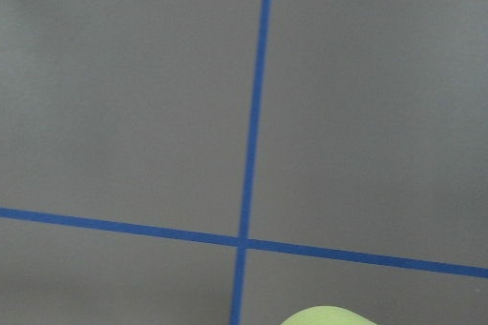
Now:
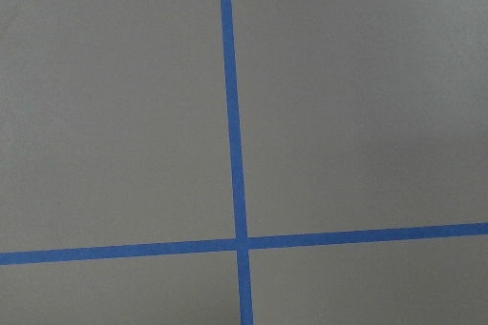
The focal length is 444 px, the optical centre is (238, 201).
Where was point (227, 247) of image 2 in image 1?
[230, 243]
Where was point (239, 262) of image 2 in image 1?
[237, 256]
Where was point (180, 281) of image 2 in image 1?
[188, 263]
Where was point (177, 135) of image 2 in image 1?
[206, 146]
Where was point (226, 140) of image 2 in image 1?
[245, 157]
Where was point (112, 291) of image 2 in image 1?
[133, 260]
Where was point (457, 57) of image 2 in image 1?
[447, 123]
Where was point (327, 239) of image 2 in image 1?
[311, 252]
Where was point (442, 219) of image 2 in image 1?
[407, 253]
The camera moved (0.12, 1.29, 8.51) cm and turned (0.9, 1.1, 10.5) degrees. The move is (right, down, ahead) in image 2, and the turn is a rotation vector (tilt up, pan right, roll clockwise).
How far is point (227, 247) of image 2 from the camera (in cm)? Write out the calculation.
Match in image 1: (230, 243)
Lens distortion: small
With the camera's turn undone = (230, 243) rotated by (-0.9, -1.1, -10.5) degrees = (230, 252)
Parallax in y = 252 - 247 = 5 px, too small to triangulate
Depth by eye ≈ 36.6 cm
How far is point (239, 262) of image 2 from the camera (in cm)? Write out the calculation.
Match in image 1: (237, 256)
Lens distortion: small
With the camera's turn undone = (237, 256) rotated by (-0.9, -1.1, -10.5) degrees = (239, 263)
Parallax in y = 263 - 262 = 1 px, too small to triangulate
Depth by eye ≈ 36.4 cm
